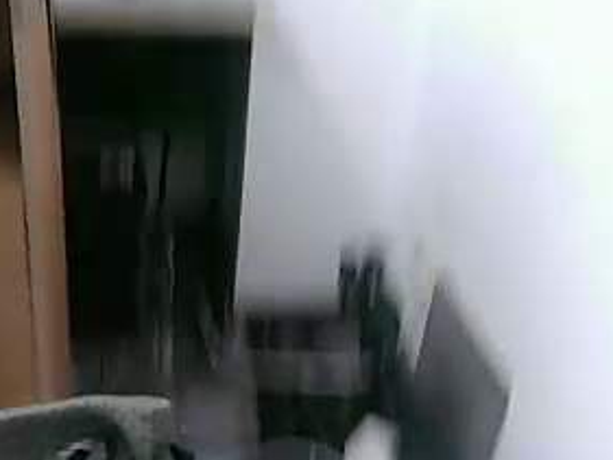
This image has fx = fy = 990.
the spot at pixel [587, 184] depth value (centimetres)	86
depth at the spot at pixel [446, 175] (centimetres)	113
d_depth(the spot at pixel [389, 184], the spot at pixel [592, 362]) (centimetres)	45
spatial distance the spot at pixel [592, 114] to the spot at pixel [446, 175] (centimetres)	29
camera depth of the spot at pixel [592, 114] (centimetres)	85
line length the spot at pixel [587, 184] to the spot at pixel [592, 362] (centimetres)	15
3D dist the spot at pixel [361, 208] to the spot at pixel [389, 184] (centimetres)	7
